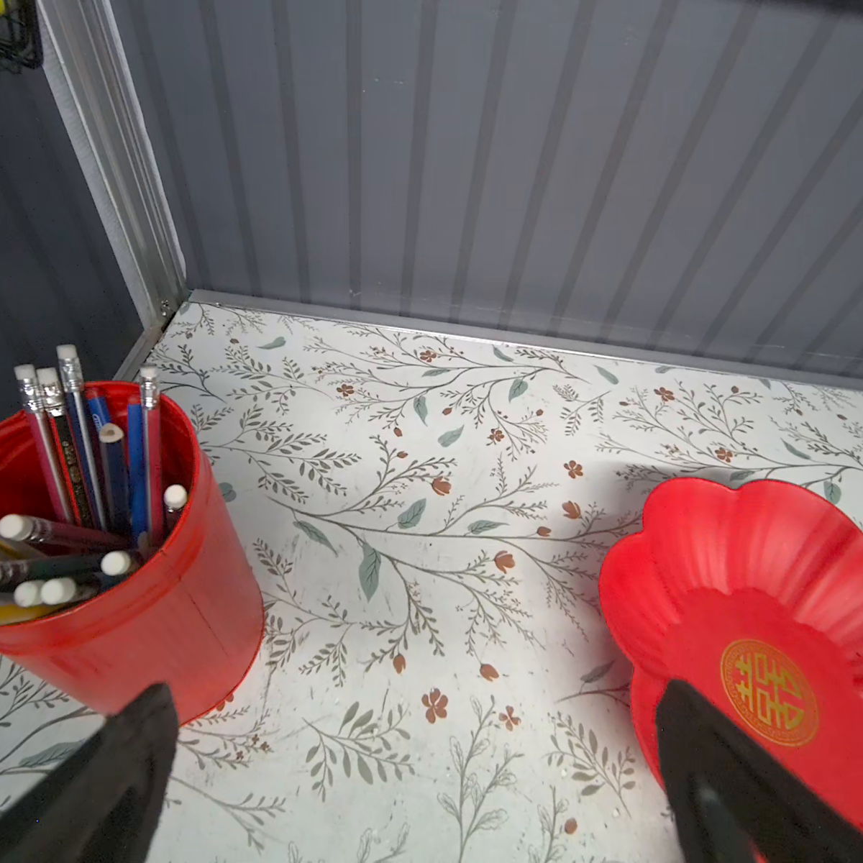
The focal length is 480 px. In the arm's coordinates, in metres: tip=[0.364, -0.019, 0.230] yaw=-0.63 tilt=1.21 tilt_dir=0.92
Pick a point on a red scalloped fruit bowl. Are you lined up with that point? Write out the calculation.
Red scalloped fruit bowl: pixel (824, 636)
Going straight down, the gripper lands at: (380, 837)
Error right in the image ~ 0.305 m
Error up in the image ~ 0.102 m
Image right, in the arm's axes = (cos(yaw), sin(yaw)) = (cos(-0.63), sin(-0.63)) = (0.808, -0.589)
Image up, in the arm's axes = (-sin(yaw), cos(yaw)) = (0.589, 0.808)
Move = error right * image right + error up * image up = 0.305 * (0.808, -0.589) + 0.102 * (0.589, 0.808) = (0.307, -0.097) m
New position = tip + move = (0.364, -0.019) + (0.307, -0.097) = (0.671, -0.116) m
Distance to move = sqrt(0.307**2 + (-0.097)**2) = 0.322 m
Lined up (within 0.02 m)? 0.322 >= 0.02, so no
